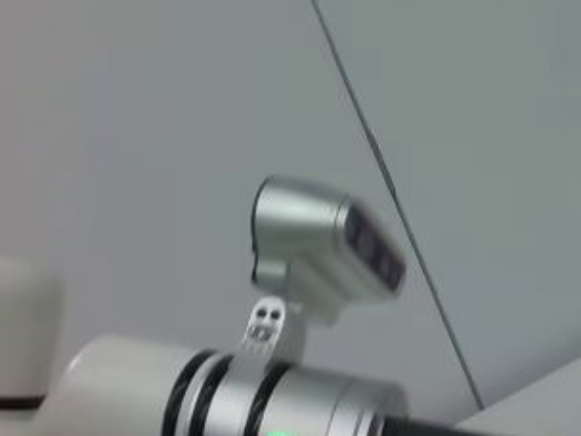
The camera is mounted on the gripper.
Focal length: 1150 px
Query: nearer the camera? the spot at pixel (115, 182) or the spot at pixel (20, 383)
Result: The spot at pixel (20, 383) is in front.
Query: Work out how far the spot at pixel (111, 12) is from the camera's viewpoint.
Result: About 835 mm.
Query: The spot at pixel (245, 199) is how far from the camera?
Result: The spot at pixel (245, 199) sits about 866 mm away.
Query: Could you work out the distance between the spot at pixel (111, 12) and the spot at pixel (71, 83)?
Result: Approximately 57 mm.
